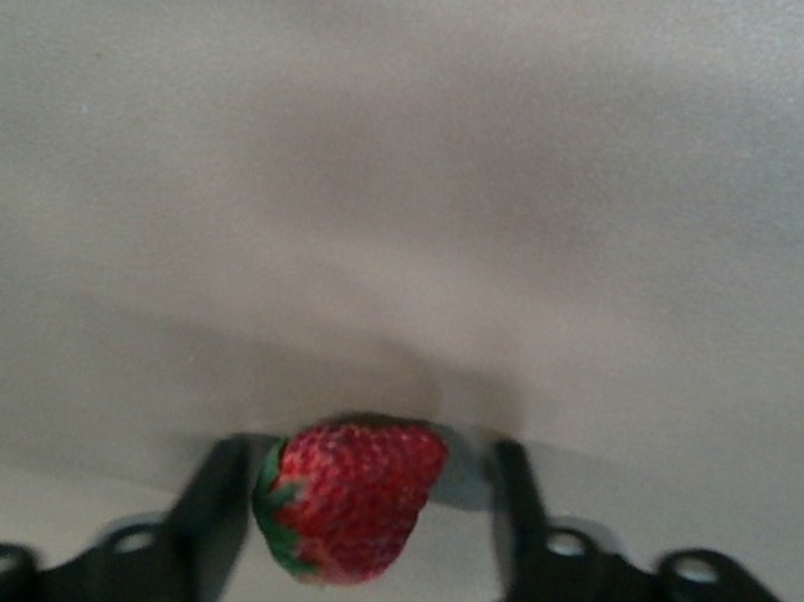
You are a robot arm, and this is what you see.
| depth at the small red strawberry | 13.5 centimetres |
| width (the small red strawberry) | 3.3 centimetres |
